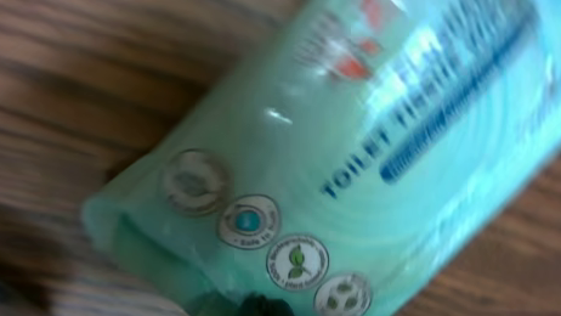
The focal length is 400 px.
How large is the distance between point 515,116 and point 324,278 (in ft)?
0.229

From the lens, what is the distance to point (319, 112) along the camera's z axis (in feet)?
0.327

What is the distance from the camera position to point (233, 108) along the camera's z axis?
98 mm

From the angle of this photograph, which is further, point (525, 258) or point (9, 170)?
point (525, 258)

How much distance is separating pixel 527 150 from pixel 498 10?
0.041 metres

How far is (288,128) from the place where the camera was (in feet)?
0.327

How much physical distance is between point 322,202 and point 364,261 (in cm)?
2.2

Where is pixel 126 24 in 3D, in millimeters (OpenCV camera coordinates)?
(-37, -32, 94)

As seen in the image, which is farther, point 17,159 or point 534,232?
point 534,232

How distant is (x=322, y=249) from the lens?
0.347ft

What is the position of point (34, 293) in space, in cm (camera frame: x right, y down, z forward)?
(-6.5, 3.6, 10.0)

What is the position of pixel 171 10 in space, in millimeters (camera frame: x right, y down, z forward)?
(-26, -36, 96)

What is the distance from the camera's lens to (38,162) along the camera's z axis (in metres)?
0.095

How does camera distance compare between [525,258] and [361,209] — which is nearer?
[361,209]

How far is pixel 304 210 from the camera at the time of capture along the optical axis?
103mm

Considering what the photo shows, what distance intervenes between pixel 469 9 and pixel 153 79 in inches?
3.17

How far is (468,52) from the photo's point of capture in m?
0.103

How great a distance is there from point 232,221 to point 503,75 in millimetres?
82

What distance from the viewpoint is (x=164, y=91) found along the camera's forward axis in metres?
0.099

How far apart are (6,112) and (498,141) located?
0.421 feet

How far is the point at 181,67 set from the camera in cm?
9.8
